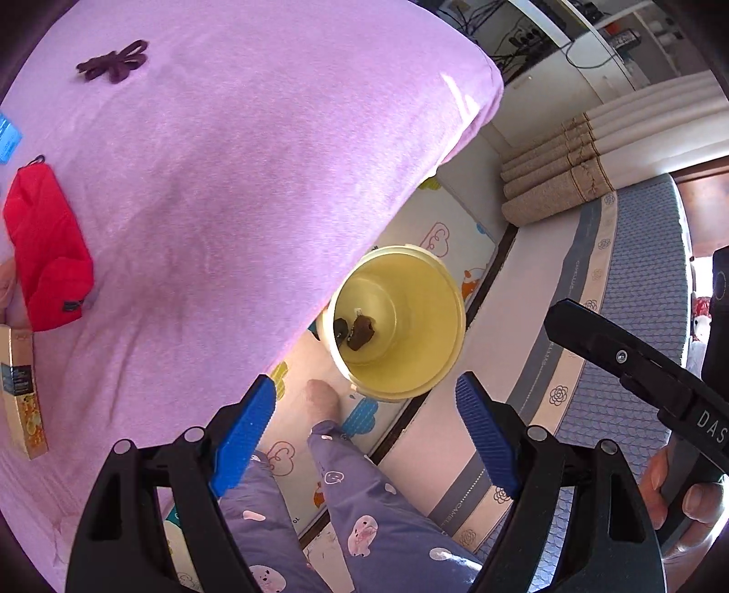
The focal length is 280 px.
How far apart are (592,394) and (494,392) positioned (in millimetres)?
238

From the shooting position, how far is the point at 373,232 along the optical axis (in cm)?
25.5

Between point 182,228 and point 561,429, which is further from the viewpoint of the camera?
point 561,429

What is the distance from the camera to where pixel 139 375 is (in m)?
0.15

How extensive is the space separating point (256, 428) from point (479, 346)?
726 mm

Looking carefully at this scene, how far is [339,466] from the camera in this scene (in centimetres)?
50.2

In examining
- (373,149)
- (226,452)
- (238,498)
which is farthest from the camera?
(238,498)

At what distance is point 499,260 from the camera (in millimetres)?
912

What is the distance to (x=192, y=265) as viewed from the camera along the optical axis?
0.569 feet

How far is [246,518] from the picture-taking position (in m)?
0.35

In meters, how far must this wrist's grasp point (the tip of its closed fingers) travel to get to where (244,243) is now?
0.13

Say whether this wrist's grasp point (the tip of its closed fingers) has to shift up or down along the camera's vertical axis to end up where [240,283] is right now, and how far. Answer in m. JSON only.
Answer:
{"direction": "up", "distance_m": 0.050}

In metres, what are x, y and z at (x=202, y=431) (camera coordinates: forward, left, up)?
(0.071, 0.051, -0.040)

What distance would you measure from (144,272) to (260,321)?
0.336 feet

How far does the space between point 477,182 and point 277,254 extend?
973mm

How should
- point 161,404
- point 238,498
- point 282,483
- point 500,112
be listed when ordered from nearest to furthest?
point 161,404 → point 238,498 → point 282,483 → point 500,112

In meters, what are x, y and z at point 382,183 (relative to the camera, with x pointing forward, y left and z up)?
(0.242, -0.016, 0.112)

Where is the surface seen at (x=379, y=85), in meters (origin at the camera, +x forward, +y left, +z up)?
(0.220, -0.014, 0.222)

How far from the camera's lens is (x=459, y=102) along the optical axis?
0.902 ft

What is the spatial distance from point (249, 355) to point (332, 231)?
0.397 feet

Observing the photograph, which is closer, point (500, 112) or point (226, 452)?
point (226, 452)

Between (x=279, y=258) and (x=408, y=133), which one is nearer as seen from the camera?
(x=279, y=258)

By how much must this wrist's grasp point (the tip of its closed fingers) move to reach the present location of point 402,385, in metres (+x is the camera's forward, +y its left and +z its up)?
(0.420, -0.075, -0.130)

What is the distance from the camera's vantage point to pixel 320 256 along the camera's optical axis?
8.89 inches

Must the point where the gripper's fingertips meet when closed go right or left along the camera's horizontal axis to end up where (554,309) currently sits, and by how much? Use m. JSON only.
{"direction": "right", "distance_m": 0.084}

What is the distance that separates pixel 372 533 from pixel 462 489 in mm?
210

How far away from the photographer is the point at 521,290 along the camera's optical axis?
703 millimetres
